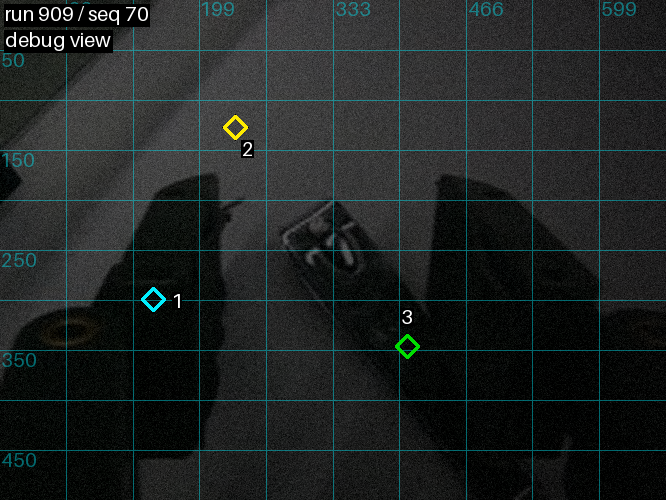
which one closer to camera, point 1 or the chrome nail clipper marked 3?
point 1

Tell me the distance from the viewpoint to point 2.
~12.3 cm

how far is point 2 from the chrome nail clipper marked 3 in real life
~5.5 cm

